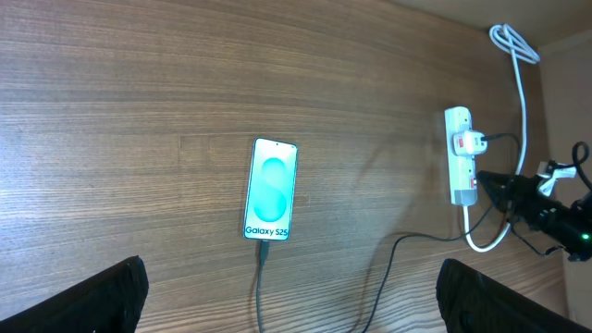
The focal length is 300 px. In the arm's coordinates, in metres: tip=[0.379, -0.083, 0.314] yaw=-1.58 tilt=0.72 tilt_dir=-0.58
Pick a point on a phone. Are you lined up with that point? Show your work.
Phone: at (274, 162)
Spot straight below the gripper: (187, 221)
Gap right in the image ≈ 0.117 m
Gap up in the image ≈ 0.086 m
Image right, in the arm's axes = (cos(yaw), sin(yaw)) = (cos(-1.58), sin(-1.58)) = (-0.009, -1.000)
Image up, in the arm's axes = (-sin(yaw), cos(yaw)) = (1.000, -0.009)
Move = gap right × image right + gap up × image up = 0.117 × (-0.009, -1.000) + 0.086 × (1.000, -0.009) = (0.085, -0.118) m
Goal = tip + move = (0.379, -0.083) + (0.085, -0.118) = (0.464, -0.201) m
Length of the move = √(0.085² + (-0.118)²) = 0.145 m
Lined up (within 0.02 m)? 0.145 ≥ 0.02, so no
